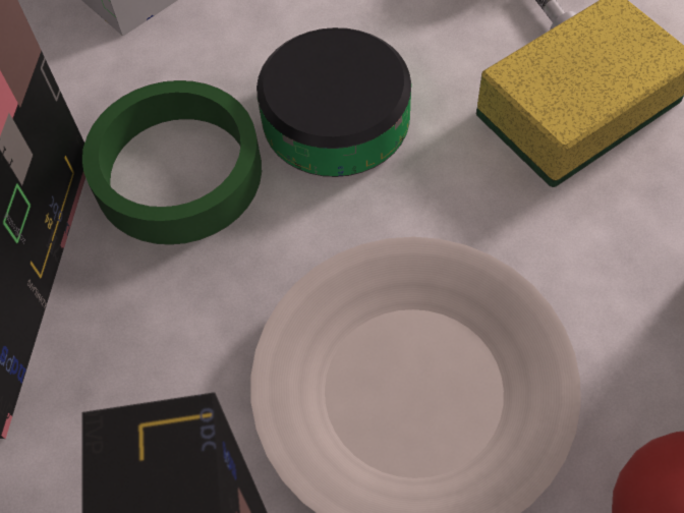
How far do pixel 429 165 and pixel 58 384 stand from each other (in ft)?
0.74

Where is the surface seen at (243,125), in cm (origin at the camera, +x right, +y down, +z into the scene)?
(-5.3, -7.1, 49.2)

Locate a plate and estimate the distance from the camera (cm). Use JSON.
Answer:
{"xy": [415, 383], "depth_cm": 43.5}

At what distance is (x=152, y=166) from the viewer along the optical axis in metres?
0.51

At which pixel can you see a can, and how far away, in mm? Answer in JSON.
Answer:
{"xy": [335, 101], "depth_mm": 484}

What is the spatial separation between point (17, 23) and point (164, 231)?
123 mm

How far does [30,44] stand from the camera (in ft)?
1.40

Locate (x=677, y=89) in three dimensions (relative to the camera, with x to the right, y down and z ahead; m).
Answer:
(0.187, -0.093, 0.498)

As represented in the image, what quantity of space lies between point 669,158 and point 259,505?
309 mm

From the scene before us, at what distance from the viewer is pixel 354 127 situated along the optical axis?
47.5cm

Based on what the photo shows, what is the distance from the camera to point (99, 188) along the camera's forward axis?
475 millimetres

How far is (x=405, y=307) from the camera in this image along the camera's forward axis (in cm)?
45.5

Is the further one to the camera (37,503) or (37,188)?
(37,188)

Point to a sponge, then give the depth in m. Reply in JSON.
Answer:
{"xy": [584, 88], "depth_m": 0.480}

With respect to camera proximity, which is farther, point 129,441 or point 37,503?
point 37,503

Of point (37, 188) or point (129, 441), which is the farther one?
point (37, 188)

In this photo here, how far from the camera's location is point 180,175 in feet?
1.66

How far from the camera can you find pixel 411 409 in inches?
16.87

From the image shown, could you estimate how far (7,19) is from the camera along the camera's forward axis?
1.319 feet

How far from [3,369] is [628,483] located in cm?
28.4
